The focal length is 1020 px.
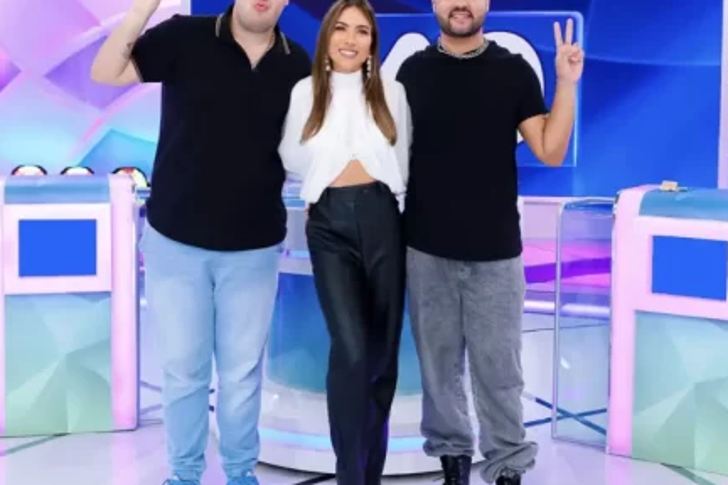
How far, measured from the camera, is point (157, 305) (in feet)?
8.84

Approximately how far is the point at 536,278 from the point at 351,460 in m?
4.40

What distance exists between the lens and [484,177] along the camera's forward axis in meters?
2.49

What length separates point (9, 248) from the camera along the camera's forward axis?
3.40m

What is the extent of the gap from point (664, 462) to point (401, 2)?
3.27 m

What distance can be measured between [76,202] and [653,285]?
6.30 ft

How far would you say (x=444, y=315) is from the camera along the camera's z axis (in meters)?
2.60

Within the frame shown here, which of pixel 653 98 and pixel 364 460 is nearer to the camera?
pixel 364 460

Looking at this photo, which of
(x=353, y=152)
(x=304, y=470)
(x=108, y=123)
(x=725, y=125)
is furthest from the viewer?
(x=108, y=123)

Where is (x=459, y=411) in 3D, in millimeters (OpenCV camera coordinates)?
(253, 449, 2704)

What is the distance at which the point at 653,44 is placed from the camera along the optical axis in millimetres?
5636

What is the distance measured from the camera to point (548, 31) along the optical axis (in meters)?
5.62

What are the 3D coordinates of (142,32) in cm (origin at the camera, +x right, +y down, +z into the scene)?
(-56, -53, 257)

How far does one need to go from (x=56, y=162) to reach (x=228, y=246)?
5213mm

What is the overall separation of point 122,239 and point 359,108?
4.37ft

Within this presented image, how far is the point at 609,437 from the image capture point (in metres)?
3.38

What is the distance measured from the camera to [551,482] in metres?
3.12

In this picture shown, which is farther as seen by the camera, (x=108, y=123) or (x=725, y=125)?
(x=108, y=123)

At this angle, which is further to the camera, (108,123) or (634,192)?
(108,123)

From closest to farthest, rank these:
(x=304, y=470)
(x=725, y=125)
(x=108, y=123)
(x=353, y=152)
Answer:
(x=353, y=152) < (x=304, y=470) < (x=725, y=125) < (x=108, y=123)

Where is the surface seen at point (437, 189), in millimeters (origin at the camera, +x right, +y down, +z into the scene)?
(181, -131, 2505)

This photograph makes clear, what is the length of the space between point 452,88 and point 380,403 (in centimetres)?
80

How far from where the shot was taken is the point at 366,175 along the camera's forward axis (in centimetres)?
247
